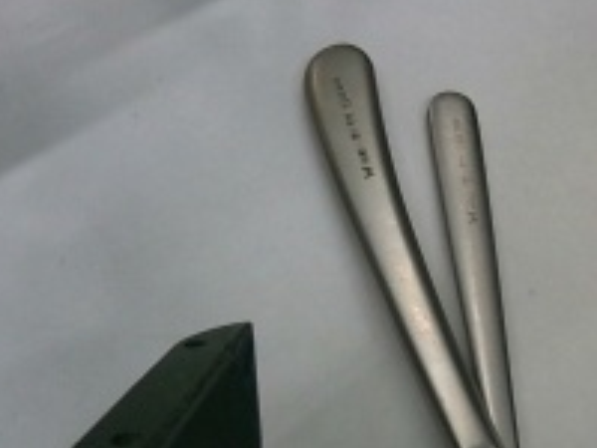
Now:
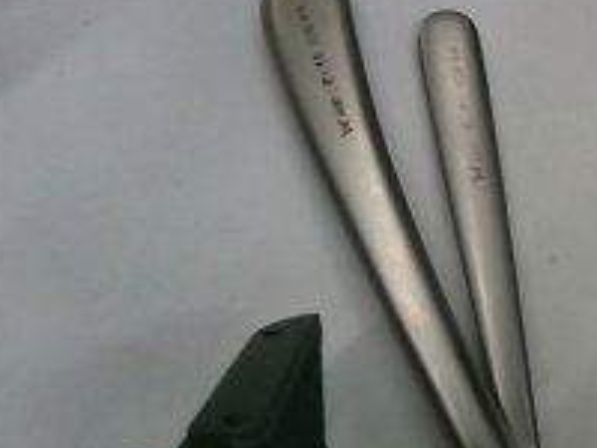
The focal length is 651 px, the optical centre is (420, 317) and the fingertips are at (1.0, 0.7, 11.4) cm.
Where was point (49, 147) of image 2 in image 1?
[120, 172]
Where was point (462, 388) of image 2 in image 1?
[455, 385]
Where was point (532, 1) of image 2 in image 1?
[520, 90]
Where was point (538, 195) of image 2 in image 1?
[522, 239]
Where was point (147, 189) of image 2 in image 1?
[199, 211]
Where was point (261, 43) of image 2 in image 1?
[301, 104]
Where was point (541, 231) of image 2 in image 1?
[523, 268]
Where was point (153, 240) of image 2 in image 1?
[200, 251]
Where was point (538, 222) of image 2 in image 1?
[521, 261]
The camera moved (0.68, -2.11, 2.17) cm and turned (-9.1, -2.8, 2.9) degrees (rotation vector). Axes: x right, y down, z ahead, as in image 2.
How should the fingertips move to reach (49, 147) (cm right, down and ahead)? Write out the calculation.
Match in image 1: (120, 172)
Lens distortion: small
With the camera's turn undone = (120, 172) rotated by (9.1, 2.8, -2.9) degrees = (135, 78)
Parallax in x = 135 − 49 = 86 px
Pixels from centre = 135 − 420 = -285 px
Depth = (focal length × move right − pixels from centre × move ahead) / parallax = (651 × 0.68 − (-285) × 2.17) / 86 = (442.68 − (-618.45)) / 86 = 1061.13 / 86 = 12.3 cm
Right of the camera = (x − centre x) × depth / focal length = (49 − 420) × 12.3 / 651 = -7.0 cm
Down from the camera = (y − centre y) × depth / focal length = (147 − 317) × 12.3 / 651 = -3.2 cm
Offset = (right, down, depth) − fingertips = (-7.0, -3.2, 12.3) − (1.0, 0.7, 11.4) = (-8.0, -3.9, 0.9) cm
If I closed now, would that point be between the fingertips? no
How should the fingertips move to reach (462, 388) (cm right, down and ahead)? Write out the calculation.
Match in image 1: (455, 385)
Lens distortion: small
With the camera's turn undone = (455, 385) rotated by (9.1, 2.8, -2.9) degrees = (488, 279)
Parallax in y = 279 − 388 = -109 px
Pixels from centre = 279 − 317 = -38 px
Depth = (focal length × move down − pixels from centre × move ahead) / parallax = (651 × (-2.11) − (-38) × 2.17) / (-109) = (-1373.61 − (-82.46)) / (-109) = -1291.15 / (-109) = 11.8 cm
Right of the camera = (x − centre x) × depth / focal length = (462 − 420) × 11.8 / 651 = 0.8 cm
Down from the camera = (y − centre y) × depth / focal length = (388 − 317) × 11.8 / 651 = 1.3 cm
Offset = (right, down, depth) − fingertips = (0.8, 1.3, 11.8) − (1.0, 0.7, 11.4) = (-0.2, 0.6, 0.4) cm
If I closed now, would that point be between the fingertips? yes
